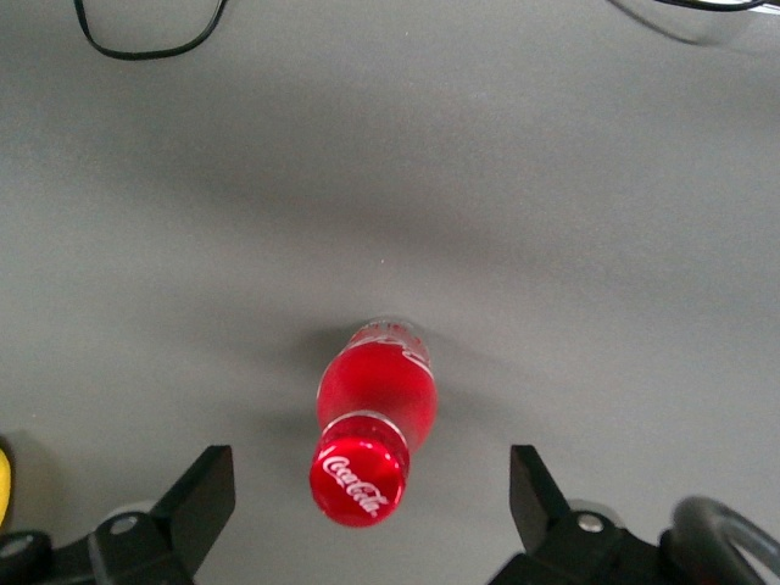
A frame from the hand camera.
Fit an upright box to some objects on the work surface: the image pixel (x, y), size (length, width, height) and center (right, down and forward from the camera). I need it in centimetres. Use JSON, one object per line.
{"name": "red coca-cola bottle", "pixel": [377, 400], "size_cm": [4.5, 4.2, 18.1], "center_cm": [-0.4, 3.7, 21.6]}

